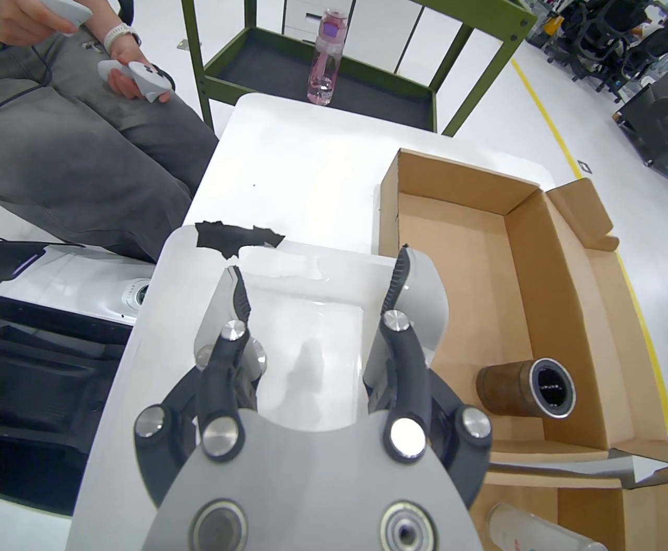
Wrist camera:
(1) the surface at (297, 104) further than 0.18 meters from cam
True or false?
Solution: True
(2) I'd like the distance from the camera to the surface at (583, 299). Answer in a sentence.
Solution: The surface at (583, 299) sits about 0.267 meters away.
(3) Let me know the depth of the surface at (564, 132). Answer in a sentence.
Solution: Its depth is about 1.879 meters.
